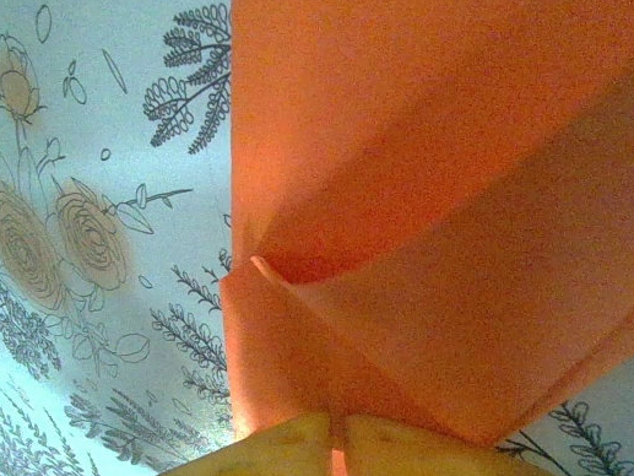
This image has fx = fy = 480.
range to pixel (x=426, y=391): 7cm
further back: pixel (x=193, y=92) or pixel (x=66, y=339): pixel (x=66, y=339)
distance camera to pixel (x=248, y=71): 7cm
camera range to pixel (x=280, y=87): 7cm
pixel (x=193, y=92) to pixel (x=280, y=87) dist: 2cm
